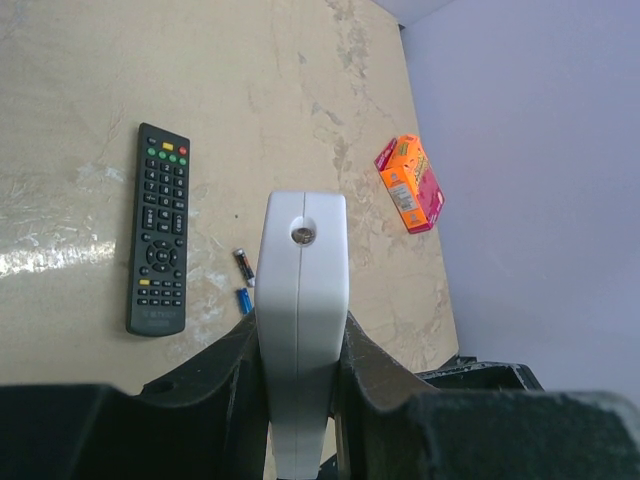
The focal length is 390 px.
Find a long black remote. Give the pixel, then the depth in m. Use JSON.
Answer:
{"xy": [160, 230], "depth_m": 0.329}

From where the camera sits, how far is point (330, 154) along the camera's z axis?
561 mm

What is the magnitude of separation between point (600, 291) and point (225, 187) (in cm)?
64.9

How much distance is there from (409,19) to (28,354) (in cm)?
86.9

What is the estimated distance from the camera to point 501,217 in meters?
0.759

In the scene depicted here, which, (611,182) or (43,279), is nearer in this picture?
(43,279)

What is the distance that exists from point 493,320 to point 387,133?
43.0 cm

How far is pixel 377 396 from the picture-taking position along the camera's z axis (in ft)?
0.215

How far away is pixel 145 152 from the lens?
1.100 ft

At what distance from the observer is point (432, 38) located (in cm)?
81.8

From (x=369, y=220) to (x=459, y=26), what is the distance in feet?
1.578

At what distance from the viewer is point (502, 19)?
73.0 centimetres

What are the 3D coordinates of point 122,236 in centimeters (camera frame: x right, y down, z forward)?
(-17.1, -0.6, 32.5)

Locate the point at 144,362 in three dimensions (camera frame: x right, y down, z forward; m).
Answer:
(-0.152, 0.100, 0.324)

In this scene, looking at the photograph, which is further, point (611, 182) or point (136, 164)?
point (611, 182)

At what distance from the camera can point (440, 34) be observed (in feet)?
2.648

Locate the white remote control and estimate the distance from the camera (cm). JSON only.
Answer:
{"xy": [300, 290], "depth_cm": 7.9}

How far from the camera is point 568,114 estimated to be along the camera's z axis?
2.218ft

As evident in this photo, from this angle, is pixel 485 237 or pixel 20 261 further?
pixel 485 237
